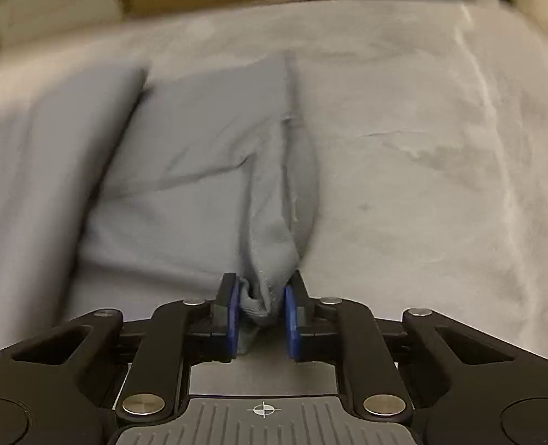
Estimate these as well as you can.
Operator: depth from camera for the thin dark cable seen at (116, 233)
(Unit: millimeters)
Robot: I can't see the thin dark cable here.
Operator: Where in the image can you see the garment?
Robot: (194, 155)
